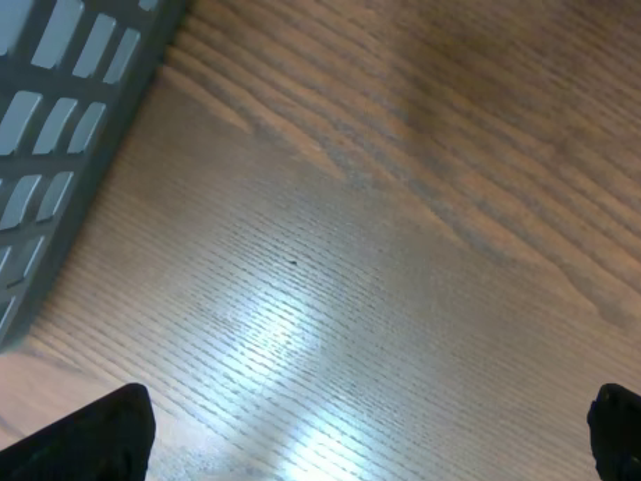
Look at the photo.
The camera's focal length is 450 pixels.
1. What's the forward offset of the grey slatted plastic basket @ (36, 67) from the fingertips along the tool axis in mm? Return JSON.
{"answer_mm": 96}
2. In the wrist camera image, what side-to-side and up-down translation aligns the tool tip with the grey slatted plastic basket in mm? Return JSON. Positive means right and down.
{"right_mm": -113, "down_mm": -61}
